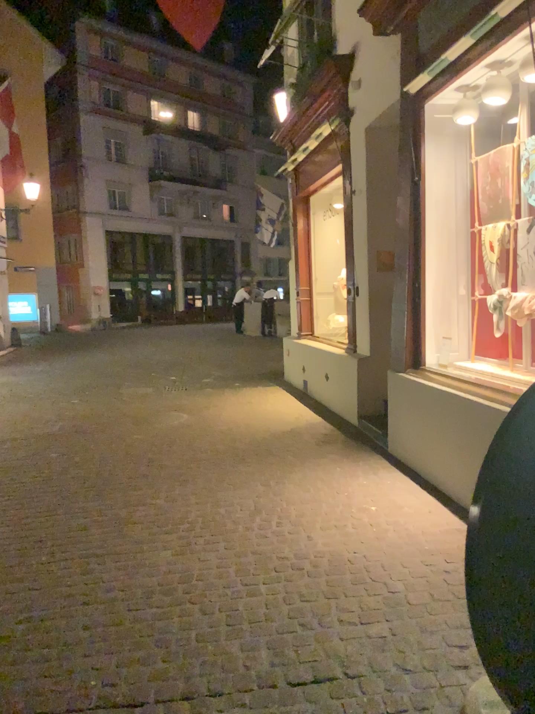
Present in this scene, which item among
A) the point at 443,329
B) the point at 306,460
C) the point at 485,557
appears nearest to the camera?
the point at 485,557

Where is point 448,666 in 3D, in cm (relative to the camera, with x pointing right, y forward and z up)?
(68, 223, -119)

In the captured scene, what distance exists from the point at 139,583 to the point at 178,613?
1.33 feet

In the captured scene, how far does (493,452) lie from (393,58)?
4.44 metres

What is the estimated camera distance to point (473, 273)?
170 inches

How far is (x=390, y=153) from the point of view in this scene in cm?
493

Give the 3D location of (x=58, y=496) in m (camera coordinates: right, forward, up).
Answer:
(-1.56, 4.47, -1.11)

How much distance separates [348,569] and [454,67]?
10.4 ft

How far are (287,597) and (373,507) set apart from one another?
1172 millimetres

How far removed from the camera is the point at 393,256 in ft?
16.3

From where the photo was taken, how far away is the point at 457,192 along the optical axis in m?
4.48

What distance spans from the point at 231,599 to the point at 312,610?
40cm

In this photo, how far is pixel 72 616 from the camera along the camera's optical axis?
2.81 m

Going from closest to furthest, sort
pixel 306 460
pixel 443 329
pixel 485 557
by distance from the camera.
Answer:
pixel 485 557 → pixel 443 329 → pixel 306 460

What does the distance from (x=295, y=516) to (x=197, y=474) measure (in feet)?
4.11

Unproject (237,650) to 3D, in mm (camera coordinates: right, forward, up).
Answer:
(-121, 2451, -1238)

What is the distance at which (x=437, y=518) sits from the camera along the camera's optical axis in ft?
11.7

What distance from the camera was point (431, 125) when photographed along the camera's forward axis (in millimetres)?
4555

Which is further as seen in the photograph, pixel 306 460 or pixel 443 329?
pixel 306 460

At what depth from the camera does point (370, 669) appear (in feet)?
7.48

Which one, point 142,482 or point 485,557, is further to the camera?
point 142,482

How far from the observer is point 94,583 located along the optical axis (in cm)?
311
